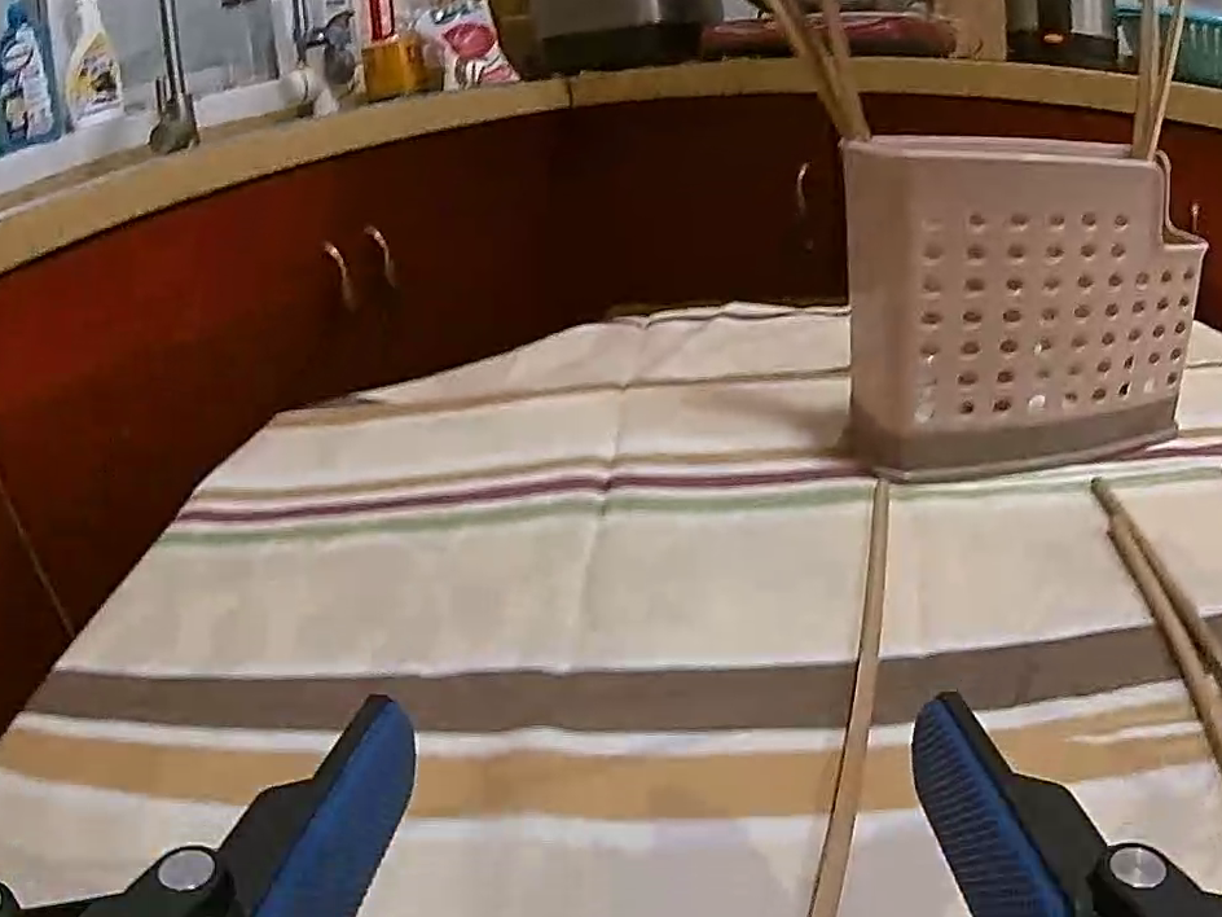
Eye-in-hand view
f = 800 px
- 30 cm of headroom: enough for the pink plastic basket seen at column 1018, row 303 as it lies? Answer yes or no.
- yes
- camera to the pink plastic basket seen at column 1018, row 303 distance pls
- about 30.9 cm
